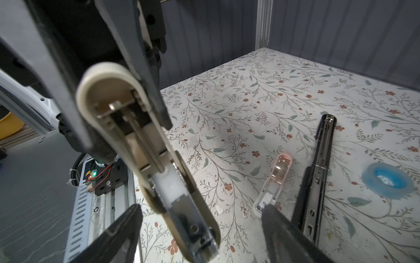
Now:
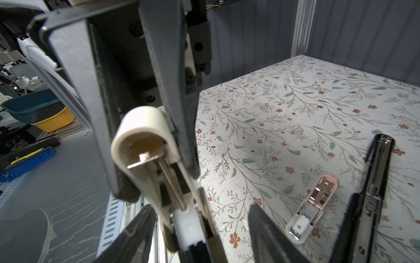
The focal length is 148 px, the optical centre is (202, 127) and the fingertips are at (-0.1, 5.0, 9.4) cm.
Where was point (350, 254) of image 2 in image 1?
[303, 218]
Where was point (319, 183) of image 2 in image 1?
[279, 162]
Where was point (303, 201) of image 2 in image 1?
[266, 179]
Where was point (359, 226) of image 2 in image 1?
[310, 193]
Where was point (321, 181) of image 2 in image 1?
[280, 159]
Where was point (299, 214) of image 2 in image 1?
[264, 192]
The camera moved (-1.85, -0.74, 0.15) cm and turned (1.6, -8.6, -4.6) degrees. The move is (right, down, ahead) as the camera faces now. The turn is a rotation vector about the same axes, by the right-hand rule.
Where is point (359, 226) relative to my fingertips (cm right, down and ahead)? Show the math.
Same point in image 1: (310, 193)
Lens distortion: small
With the camera's turn undone = (310, 193) rotated by (-1.6, 8.6, 4.6) degrees = (344, 218)
Disparity in x = 344 - 359 = -15 px
Pixels from centre = 344 - 202 = 142 px
Depth = (focal length * move right - pixels from centre * move ahead) / disparity = (148 * (-1.85) - 142 * 0.15) / (-15) = (-273.8 - 21.3) / (-15) = -295.1 / (-15) = 19.7 cm
Right of the camera ~ 21.1 cm
Down from the camera ~ 12.4 cm
From the fingertips = (right, down, depth) - fingertips = (21.1, 12.4, 19.7) - (-0.1, 5.0, 9.4) = (21.2, 7.4, 10.3) cm
Between the fingers? no
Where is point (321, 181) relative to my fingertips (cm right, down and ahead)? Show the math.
Same point in image 1: (280, 159)
Lens distortion: small
With the camera's turn undone = (280, 159) rotated by (-1.6, 8.6, 4.6) degrees = (308, 174)
Disparity in x = 308 - 321 = -13 px
Pixels from centre = 308 - 202 = 106 px
Depth = (focal length * move right - pixels from centre * move ahead) / disparity = (148 * (-1.85) - 106 * 0.15) / (-13) = (-273.8 - 15.9) / (-13) = -289.7 / (-13) = 22.3 cm
Right of the camera ~ 18.1 cm
Down from the camera ~ 7.6 cm
From the fingertips = (right, down, depth) - fingertips = (18.1, 7.6, 22.3) - (-0.1, 5.0, 9.4) = (18.2, 2.6, 12.9) cm
Between the fingers? no
